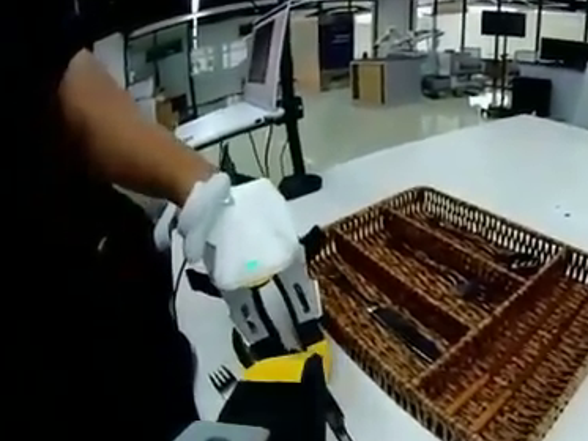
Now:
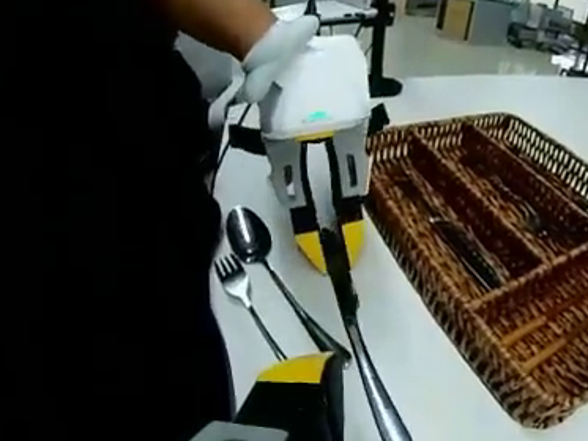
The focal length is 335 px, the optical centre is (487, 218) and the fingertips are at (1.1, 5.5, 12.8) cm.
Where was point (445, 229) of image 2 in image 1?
[383, 315]
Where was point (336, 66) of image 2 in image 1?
[255, 215]
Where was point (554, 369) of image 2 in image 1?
[507, 418]
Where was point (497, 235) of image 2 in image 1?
[428, 311]
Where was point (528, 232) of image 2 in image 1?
[459, 298]
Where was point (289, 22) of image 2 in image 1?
[205, 184]
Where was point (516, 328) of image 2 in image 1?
[464, 390]
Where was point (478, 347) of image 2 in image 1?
[428, 417]
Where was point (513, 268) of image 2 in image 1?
[449, 337]
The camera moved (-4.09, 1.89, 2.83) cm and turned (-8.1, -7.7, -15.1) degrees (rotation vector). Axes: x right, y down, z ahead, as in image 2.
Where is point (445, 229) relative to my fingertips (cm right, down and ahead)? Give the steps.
In image 1: (383, 315)
Lens distortion: too large to triangulate
Depth by eye ≈ 33.3 cm
Right of the camera = (x - centre x) · depth / focal length = (445 - 487) · 33.3 / 335 = -4.2 cm
Down from the camera = (y - centre y) · depth / focal length = (229 - 218) · 33.3 / 335 = 1.1 cm
Offset = (right, down, depth) - fingertips = (-4.2, 1.1, 33.3) - (1.1, 5.5, 12.8) = (-5.3, -4.4, 20.5) cm
Between the fingers? no
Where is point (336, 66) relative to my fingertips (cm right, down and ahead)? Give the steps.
In image 1: (255, 215)
Lens distortion: too large to triangulate
Depth by eye ≈ 17.3 cm
Right of the camera ≈ -9.2 cm
Down from the camera ≈ -9.2 cm
Offset = (right, down, depth) - fingertips = (-9.2, -9.2, 17.3) - (1.1, 5.5, 12.8) = (-10.3, -14.7, 4.5) cm
Between the fingers? no
